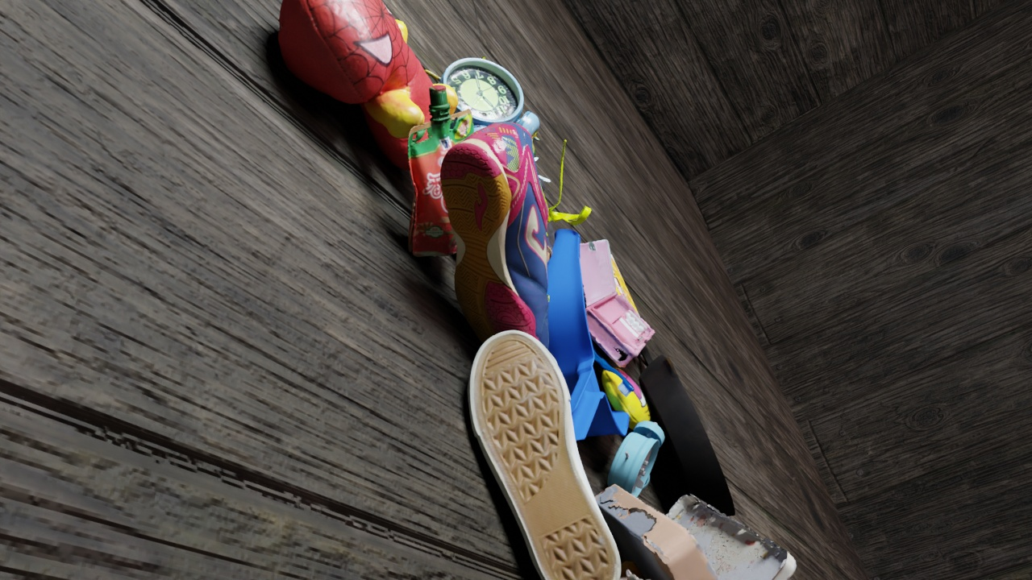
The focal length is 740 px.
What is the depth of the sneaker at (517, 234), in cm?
67.7
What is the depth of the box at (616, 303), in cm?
105.8
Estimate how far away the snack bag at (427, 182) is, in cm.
67.1
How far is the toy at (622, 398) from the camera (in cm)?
96.6
